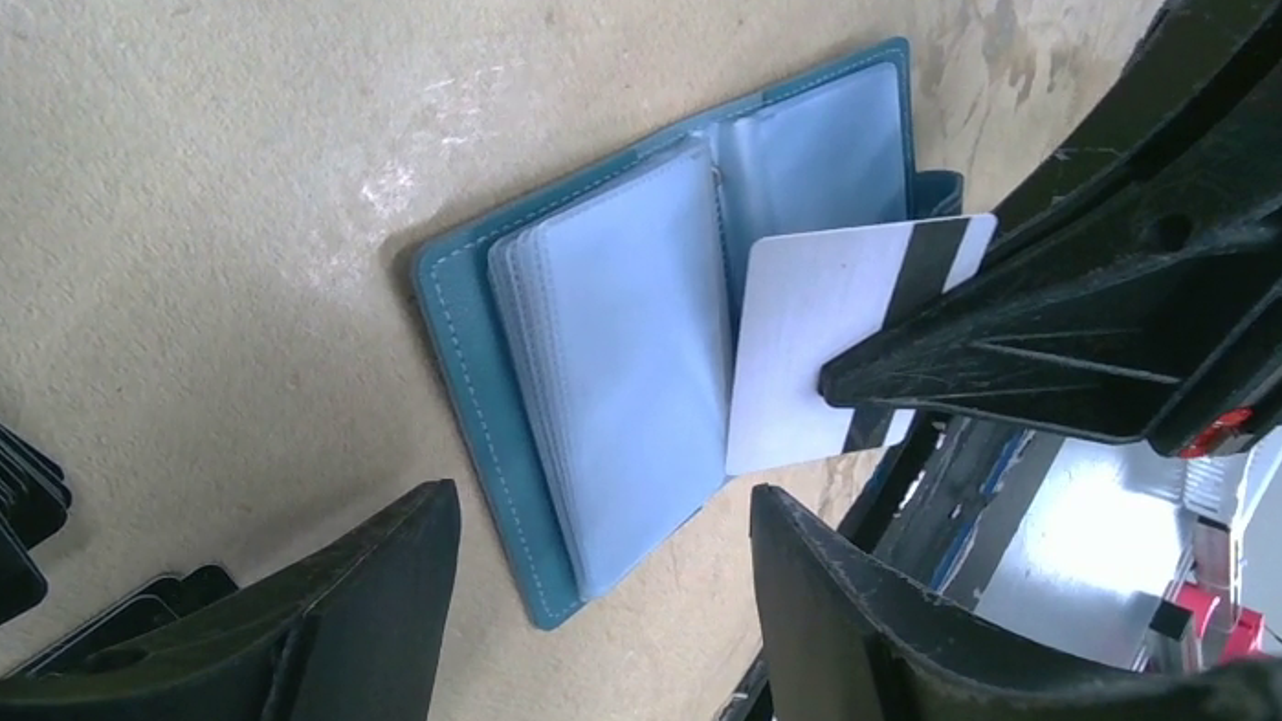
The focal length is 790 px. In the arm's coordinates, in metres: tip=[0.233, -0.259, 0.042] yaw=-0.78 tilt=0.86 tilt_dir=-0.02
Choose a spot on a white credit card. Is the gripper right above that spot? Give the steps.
White credit card: pixel (839, 279)
Going straight down, the gripper lands at: (524, 454)
Gap right in the image ≈ 0.064 m
Gap up in the image ≈ 0.035 m
Image right, in the arm's axes = (cos(yaw), sin(yaw)) = (cos(-0.78), sin(-0.78)) = (0.711, -0.703)
Image up, in the arm's axes = (-sin(yaw), cos(yaw)) = (0.703, 0.711)
Move = gap right × image right + gap up × image up = 0.064 × (0.711, -0.703) + 0.035 × (0.703, 0.711) = (0.070, -0.020) m
Target = tip + move = (0.233, -0.259) + (0.070, -0.020) = (0.303, -0.279) m
Length of the move = √(0.070² + (-0.020)²) = 0.073 m
Lined up (within 0.02 m)? 0.073 ≥ 0.02, so no
